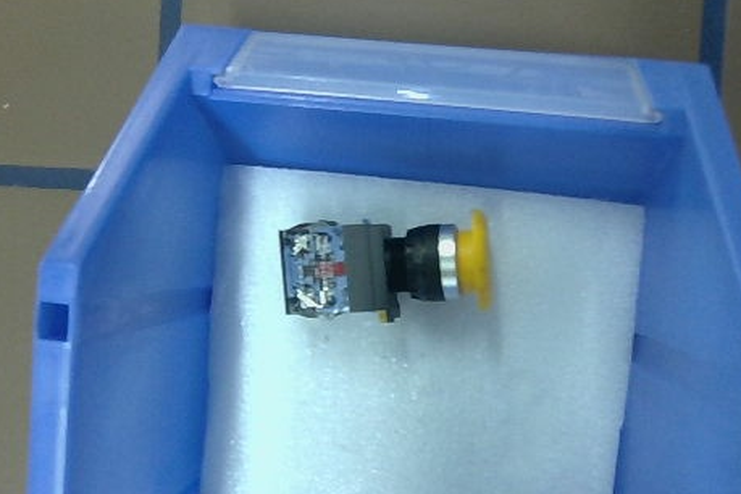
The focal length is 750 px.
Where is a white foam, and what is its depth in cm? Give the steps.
Pixel: (409, 472)
Opposite edges: (210, 418), (615, 454)
Size in the image = √((615 − 210)² + (454 − 418)²) = 407 px
True size ≈ 16.6 cm
Depth = focal length × true size ÷ size in the image = 750 × 16.6 ÷ 407 = 30.6 cm
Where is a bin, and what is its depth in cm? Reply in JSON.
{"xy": [611, 129], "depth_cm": 26.4}
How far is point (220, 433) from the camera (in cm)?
31.3
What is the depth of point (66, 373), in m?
0.21
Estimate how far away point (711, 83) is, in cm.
26.8
